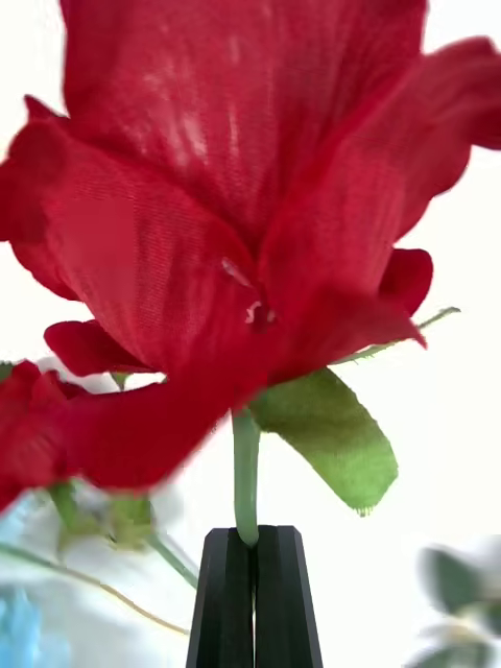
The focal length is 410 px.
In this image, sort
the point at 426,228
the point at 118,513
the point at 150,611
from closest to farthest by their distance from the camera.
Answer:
1. the point at 426,228
2. the point at 118,513
3. the point at 150,611

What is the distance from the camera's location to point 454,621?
0.29 meters

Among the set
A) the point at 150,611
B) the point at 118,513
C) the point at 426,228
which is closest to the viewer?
the point at 426,228

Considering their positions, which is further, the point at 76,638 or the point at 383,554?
the point at 76,638

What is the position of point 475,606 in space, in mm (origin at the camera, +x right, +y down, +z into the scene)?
(162, 191, 285)

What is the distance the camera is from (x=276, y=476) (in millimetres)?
277

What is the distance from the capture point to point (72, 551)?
1.029 ft

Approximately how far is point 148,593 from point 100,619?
0.175 feet

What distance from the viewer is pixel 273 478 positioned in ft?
0.91

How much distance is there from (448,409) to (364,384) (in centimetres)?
5.4

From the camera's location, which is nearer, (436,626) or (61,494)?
(61,494)

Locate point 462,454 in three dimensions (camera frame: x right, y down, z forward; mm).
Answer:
(139, 76, 260)

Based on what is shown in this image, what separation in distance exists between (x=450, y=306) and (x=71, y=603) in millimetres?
362

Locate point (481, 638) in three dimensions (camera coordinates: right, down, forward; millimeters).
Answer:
(173, 221, 297)

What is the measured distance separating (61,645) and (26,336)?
0.27m

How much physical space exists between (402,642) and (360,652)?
0.109 ft

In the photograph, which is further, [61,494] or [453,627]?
[453,627]

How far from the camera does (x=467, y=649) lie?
11.73 inches

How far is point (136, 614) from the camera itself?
325mm

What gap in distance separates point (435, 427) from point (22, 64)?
0.32 metres

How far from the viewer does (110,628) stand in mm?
332

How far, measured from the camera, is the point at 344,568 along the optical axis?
293mm

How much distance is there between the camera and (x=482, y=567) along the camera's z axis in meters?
0.28
